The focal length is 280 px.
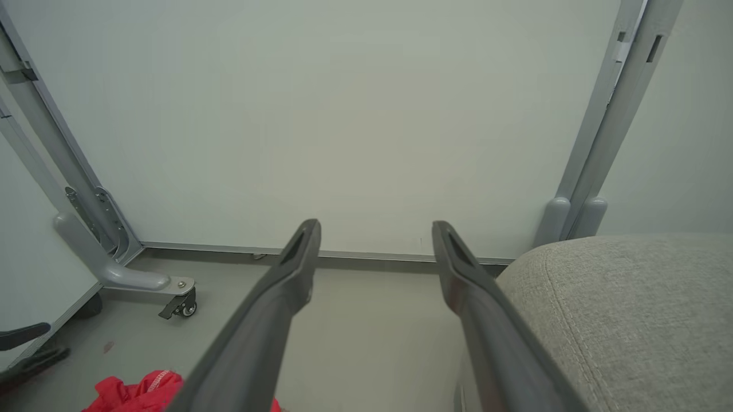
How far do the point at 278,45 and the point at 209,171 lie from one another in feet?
0.949

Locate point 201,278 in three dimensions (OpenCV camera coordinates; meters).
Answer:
(-0.411, 0.182, 0.691)

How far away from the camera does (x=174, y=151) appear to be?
1.764 feet

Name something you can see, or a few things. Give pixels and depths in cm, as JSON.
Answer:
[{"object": "seat", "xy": [630, 309], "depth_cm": 19.1}, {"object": "clothing", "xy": [138, 392], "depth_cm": 32.0}]

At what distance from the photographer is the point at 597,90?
1.320 feet

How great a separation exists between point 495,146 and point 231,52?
1.478ft

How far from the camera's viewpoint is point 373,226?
0.587 m

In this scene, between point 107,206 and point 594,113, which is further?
point 107,206

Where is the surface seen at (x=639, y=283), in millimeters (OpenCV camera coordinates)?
(208, 59, 205)

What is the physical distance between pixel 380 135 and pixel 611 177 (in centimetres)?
40.6

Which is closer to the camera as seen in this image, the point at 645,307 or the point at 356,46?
the point at 645,307

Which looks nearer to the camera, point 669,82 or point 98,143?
point 669,82

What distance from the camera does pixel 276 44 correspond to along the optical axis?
0.415 m

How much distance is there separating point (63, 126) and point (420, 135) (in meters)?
0.698

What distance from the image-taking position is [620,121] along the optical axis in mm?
421

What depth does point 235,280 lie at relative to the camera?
680 millimetres

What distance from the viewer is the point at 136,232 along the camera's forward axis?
677 millimetres

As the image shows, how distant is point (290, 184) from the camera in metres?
0.552
